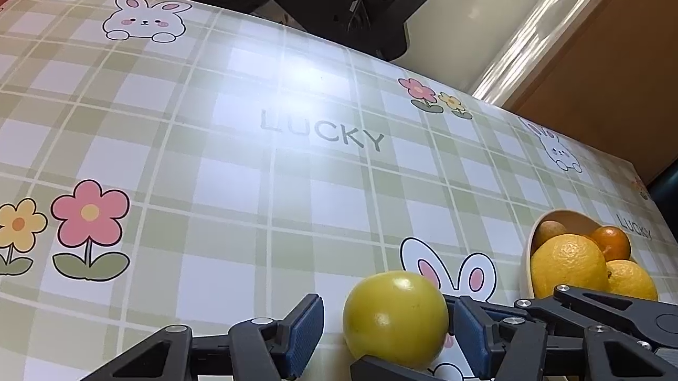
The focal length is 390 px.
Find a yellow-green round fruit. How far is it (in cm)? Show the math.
Location: (393, 312)
Edge pixels: (344, 308), (447, 327)
Apparent span = sqrt((447 - 344)**2 + (327 - 308)**2) = 105 px
Real span ~ 4.3 cm
Distance from the camera = focal length * real span / apparent span = 390 * 4.3 / 105 = 16.0 cm
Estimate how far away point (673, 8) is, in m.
0.43
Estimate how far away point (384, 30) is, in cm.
92.5
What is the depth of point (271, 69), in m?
0.27
